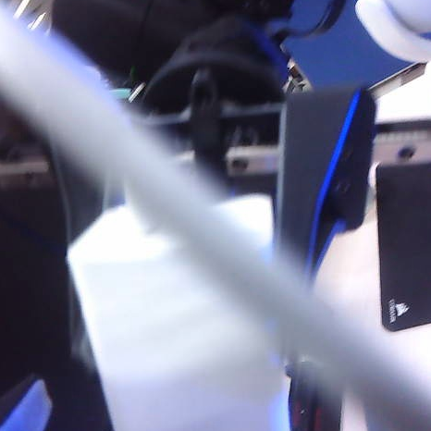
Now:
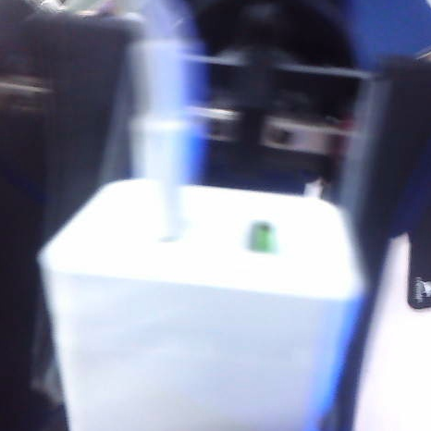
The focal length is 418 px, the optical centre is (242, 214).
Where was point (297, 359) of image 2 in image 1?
moved
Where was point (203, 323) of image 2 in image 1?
moved
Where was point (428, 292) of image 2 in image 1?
[400, 313]
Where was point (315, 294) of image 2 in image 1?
moved
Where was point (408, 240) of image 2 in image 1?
[376, 263]
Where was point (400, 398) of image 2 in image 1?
hidden
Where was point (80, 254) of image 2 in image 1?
on the gripper
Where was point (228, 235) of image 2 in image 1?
moved
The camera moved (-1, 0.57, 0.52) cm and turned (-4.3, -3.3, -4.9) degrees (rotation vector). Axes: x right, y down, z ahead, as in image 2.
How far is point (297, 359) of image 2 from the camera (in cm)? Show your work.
Same point in image 1: it moved, so can't triangulate
Depth: about 6.3 cm
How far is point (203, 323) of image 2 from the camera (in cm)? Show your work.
Same point in image 1: it moved, so can't triangulate
Depth: about 6.2 cm
